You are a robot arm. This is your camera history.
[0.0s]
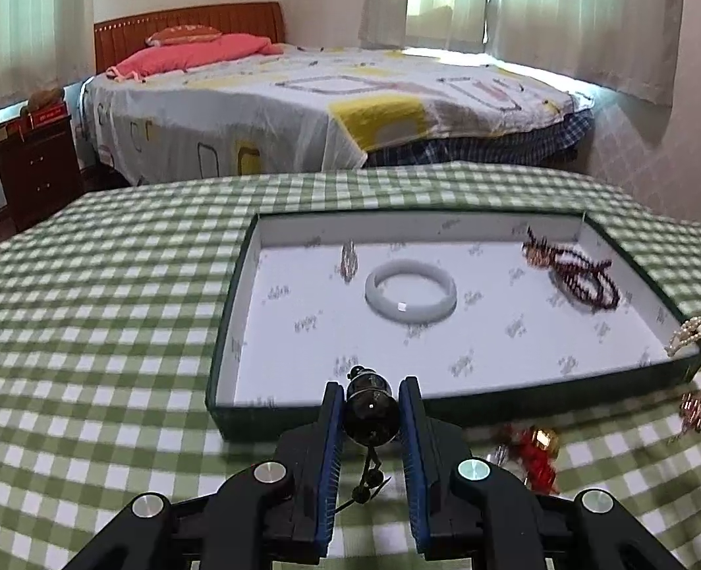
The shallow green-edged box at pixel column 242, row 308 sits 277 mm from the camera.
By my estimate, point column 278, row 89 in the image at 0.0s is 728 mm from the camera.
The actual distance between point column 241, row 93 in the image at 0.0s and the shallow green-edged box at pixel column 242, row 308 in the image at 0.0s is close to 607 mm.
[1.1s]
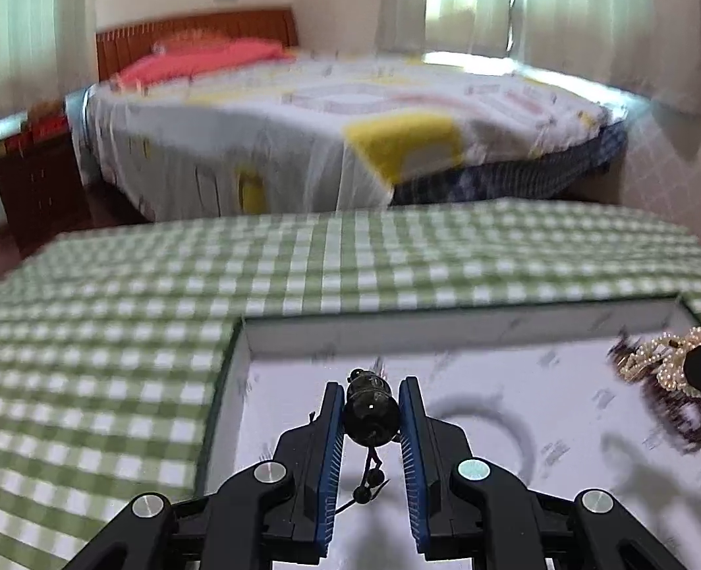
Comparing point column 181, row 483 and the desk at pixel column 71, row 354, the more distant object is the desk at pixel column 71, row 354.
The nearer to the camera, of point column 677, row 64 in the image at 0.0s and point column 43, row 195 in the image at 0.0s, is point column 677, row 64 in the image at 0.0s.
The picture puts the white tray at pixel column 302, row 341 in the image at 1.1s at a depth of 247 mm.
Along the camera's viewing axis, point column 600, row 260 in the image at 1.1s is 338 mm out.
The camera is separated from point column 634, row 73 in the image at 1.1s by 1114 mm.
